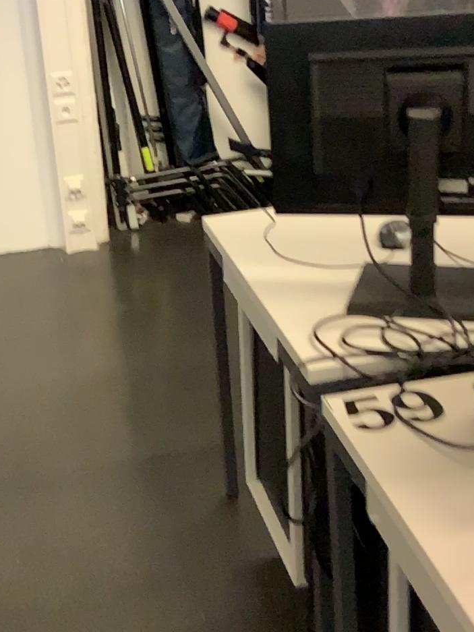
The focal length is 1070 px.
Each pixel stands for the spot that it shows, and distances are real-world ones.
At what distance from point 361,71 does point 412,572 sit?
0.88 m

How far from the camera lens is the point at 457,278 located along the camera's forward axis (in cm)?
212

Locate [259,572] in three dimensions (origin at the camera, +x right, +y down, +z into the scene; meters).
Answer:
(0.05, 0.56, 2.43)

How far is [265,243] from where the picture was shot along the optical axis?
2.26 meters

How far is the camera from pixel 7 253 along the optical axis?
14.4 ft

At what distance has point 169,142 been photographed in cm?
465

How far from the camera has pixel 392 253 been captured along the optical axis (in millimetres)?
2116

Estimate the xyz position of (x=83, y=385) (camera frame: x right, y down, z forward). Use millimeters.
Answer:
(-472, 213, 3294)

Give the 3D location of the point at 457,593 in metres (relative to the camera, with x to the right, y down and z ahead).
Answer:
(0.24, 0.30, 1.23)

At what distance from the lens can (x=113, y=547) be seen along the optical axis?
2542 mm

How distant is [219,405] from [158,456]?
1.08 ft

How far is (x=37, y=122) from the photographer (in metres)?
4.22

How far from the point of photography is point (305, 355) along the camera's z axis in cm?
178

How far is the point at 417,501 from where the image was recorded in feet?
4.55
